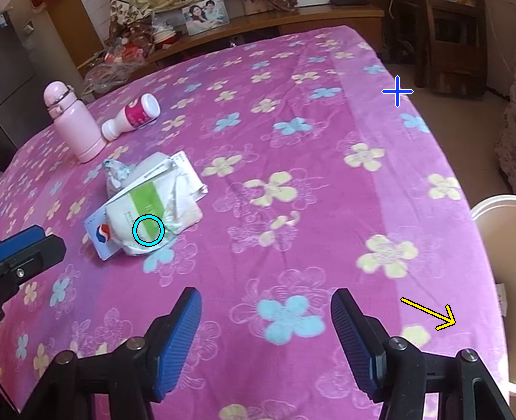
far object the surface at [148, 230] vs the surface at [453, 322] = the surface at [148, 230]
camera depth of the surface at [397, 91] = 11.8 inches
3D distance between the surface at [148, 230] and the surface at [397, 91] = 13.8 inches
